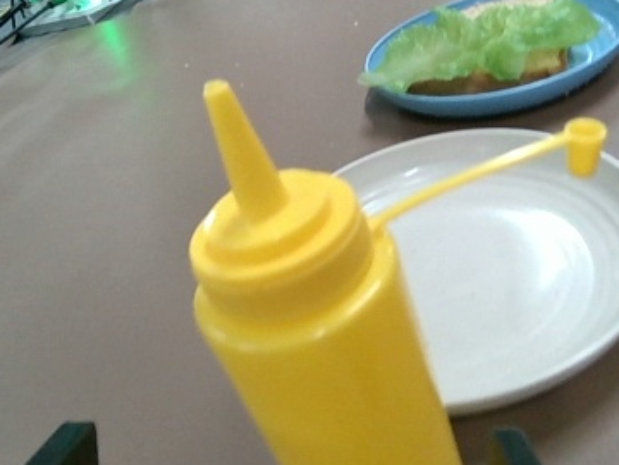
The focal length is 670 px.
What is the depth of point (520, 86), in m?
0.455
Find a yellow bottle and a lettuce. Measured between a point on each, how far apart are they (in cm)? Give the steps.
Yellow bottle: pixel (301, 309), depth ≈ 13.0 cm
Lettuce: pixel (459, 45), depth ≈ 47.6 cm
Offset in the image plane ≈ 16.0 cm
Depth offset = 47.6 − 13.0 = 34.6 cm
Total distance = √(offset in the image plane² + depth offset²) = √(16.0² + 34.6²) = 38.1 cm
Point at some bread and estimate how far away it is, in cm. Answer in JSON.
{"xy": [547, 62], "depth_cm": 45.5}
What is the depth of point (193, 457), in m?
0.288
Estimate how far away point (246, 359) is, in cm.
13.7
